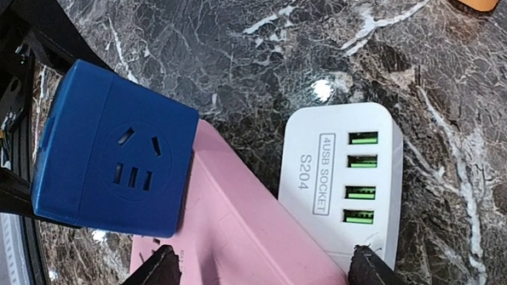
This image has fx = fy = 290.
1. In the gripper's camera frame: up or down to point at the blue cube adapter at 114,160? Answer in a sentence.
That's a move up.
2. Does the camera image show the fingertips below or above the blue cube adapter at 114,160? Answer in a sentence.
The fingertips appear below the blue cube adapter at 114,160 in the camera image.
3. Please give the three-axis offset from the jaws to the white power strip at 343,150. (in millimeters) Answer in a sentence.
32 mm to the right, 24 mm up and 37 mm forward to get there.
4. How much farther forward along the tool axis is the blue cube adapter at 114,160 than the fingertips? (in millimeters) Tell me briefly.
About 17 mm along the axis.
